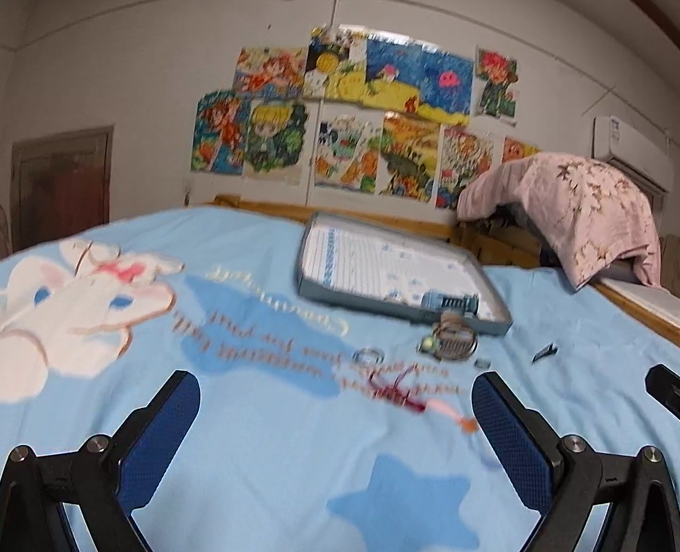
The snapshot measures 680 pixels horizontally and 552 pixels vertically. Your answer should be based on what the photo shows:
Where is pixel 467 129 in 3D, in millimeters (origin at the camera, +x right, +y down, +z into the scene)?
(581, -672, 1315)

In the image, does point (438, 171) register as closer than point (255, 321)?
No

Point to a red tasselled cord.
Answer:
(403, 392)

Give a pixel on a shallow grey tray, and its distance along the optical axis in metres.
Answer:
(493,294), 0.568 metres

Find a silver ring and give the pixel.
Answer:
(368, 355)

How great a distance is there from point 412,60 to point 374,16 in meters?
0.283

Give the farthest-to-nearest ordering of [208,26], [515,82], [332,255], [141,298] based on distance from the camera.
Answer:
[515,82] > [208,26] > [332,255] > [141,298]

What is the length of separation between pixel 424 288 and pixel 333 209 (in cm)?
91.4

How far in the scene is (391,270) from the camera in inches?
22.63

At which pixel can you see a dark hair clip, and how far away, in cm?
(545, 353), 39.3 cm

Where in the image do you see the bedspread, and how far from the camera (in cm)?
(262,443), 19.6 cm

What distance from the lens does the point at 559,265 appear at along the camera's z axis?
78.2 cm

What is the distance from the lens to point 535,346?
42.6cm

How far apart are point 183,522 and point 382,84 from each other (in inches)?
59.21

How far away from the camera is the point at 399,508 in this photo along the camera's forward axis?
0.165 m

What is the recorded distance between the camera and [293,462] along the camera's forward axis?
0.189m

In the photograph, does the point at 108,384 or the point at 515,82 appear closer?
the point at 108,384

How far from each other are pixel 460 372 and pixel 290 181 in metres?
1.186

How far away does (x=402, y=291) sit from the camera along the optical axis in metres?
0.529

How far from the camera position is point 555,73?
1.220m

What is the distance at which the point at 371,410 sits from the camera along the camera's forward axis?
0.260 metres

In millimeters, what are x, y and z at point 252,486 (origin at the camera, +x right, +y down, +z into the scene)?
(-53, 126, 163)
